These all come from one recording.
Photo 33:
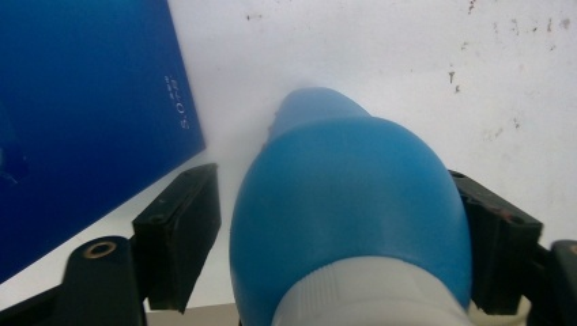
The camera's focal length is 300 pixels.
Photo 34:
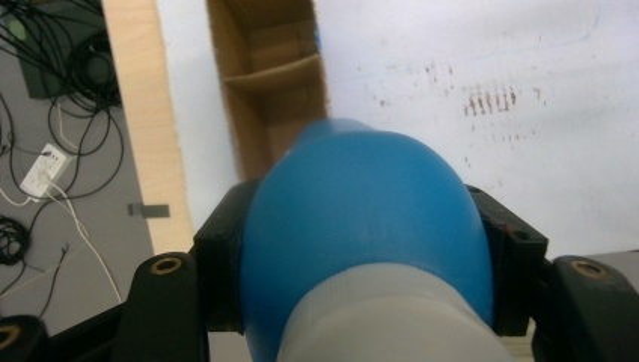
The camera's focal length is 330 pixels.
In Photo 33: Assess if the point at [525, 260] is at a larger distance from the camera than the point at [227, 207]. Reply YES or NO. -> NO.
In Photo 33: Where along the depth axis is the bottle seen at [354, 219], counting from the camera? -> Around 2.0 in.
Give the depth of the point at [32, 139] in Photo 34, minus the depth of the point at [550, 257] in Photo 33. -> 46.3 in.
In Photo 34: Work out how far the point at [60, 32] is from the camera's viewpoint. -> Around 45.7 in.
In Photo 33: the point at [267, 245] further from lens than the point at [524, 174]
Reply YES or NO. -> NO.
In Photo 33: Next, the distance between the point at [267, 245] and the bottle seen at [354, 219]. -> Around 0.9 in.
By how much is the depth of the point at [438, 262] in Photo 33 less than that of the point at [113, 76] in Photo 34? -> 44.2 in.
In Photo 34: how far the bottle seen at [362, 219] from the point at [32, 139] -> Around 63.9 in.
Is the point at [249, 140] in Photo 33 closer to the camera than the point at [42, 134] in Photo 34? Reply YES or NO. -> YES.
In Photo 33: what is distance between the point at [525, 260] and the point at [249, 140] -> Around 6.9 in.
